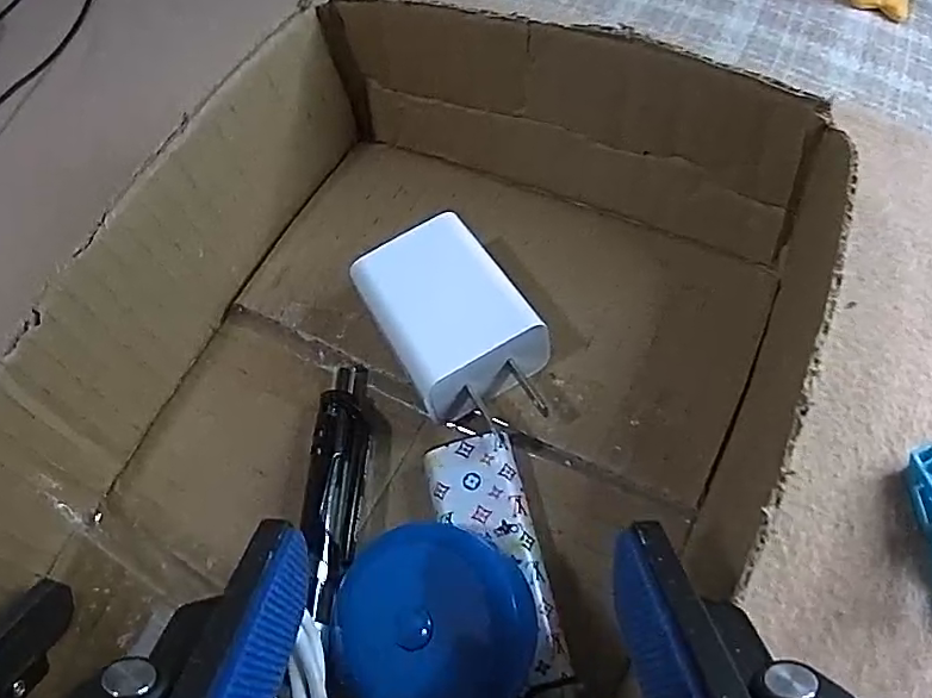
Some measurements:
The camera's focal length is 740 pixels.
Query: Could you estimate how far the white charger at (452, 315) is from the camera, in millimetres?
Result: 184 millimetres
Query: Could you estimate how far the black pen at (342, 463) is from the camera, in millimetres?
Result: 187 millimetres
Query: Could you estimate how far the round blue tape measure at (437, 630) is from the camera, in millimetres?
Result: 151 millimetres
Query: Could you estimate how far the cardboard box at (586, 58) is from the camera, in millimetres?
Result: 190 millimetres
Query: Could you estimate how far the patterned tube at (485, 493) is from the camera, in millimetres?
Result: 178 millimetres
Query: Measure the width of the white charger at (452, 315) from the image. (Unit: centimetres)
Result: 3.5 centimetres
